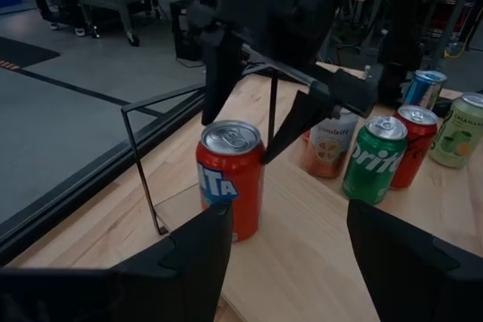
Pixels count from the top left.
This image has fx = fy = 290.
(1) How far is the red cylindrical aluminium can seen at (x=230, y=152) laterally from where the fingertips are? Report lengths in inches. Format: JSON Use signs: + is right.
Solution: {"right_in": -1.7}
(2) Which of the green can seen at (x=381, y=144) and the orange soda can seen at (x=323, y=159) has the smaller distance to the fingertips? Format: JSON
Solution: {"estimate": "green can"}
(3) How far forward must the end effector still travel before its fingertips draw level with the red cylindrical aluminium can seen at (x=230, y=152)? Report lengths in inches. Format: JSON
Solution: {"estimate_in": 5.7}
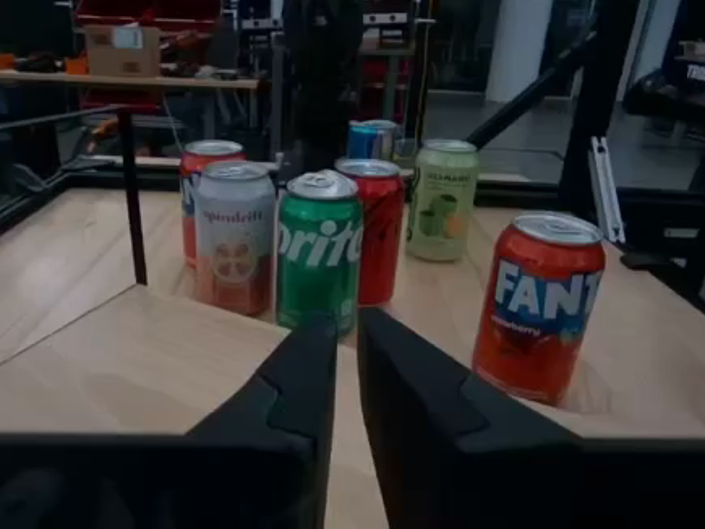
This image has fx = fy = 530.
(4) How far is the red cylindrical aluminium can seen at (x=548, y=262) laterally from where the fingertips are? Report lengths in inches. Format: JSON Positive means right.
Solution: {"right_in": 5.6}
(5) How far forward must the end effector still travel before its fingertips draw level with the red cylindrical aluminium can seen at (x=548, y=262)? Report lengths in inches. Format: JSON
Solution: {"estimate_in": 8.0}
